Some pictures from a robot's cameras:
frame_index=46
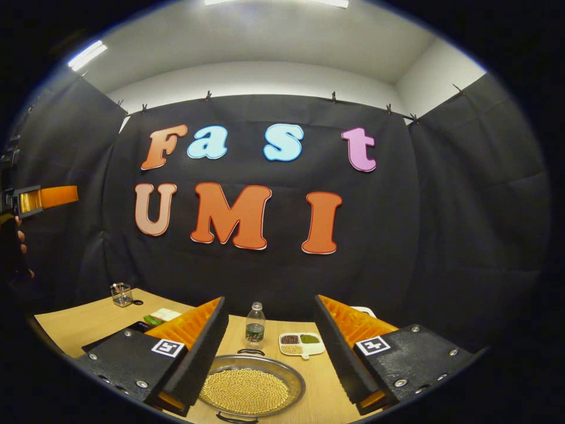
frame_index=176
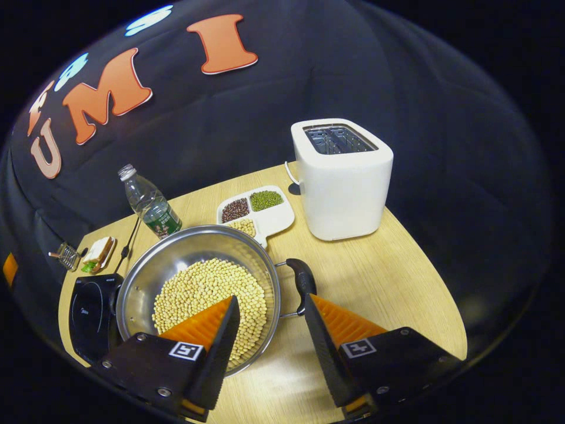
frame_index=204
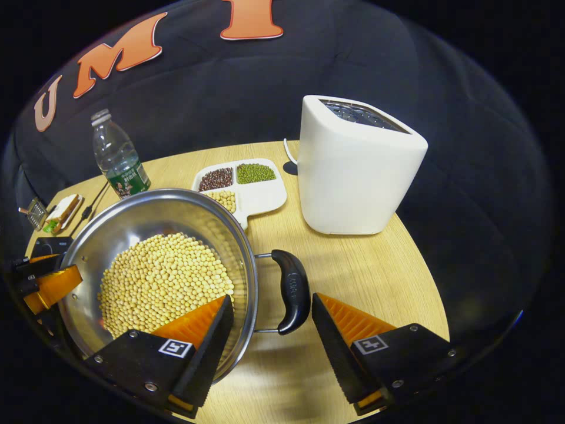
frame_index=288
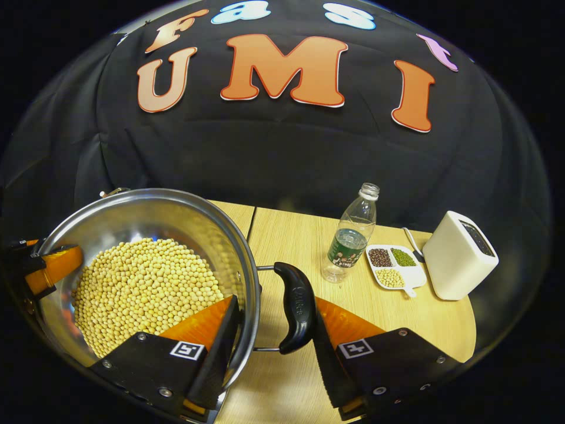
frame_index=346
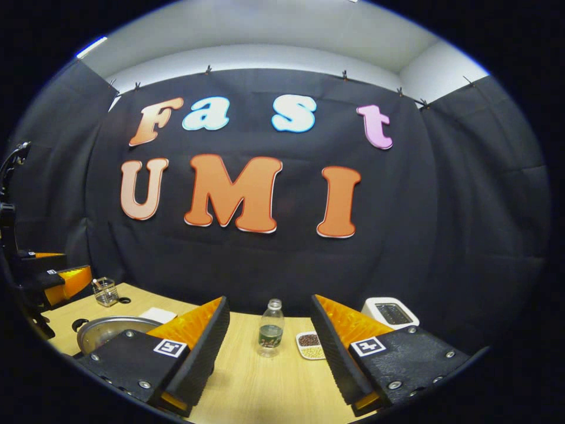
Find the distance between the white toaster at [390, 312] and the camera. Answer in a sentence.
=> From the look of it, the white toaster at [390, 312] is 37.9 centimeters from the camera.
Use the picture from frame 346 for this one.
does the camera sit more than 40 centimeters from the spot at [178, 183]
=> Yep.
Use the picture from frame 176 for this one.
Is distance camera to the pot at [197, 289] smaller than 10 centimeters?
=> Nope.
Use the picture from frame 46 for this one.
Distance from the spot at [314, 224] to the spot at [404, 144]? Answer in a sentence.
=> Between the spot at [404, 144] and the spot at [314, 224], the distance is 75.9 centimeters.
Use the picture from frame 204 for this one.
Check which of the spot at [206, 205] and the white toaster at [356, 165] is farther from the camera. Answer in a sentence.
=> Of the spot at [206, 205] and the white toaster at [356, 165], the one with the larger depth is the spot at [206, 205].
